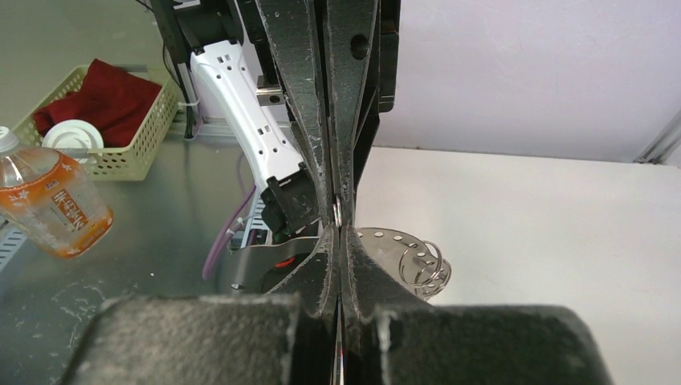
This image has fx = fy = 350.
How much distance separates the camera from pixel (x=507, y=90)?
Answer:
About 68 centimetres.
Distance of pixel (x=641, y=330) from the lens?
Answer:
About 48 centimetres.
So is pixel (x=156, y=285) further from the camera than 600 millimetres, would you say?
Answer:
Nope.
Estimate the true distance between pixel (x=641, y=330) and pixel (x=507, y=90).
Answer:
About 45 centimetres.
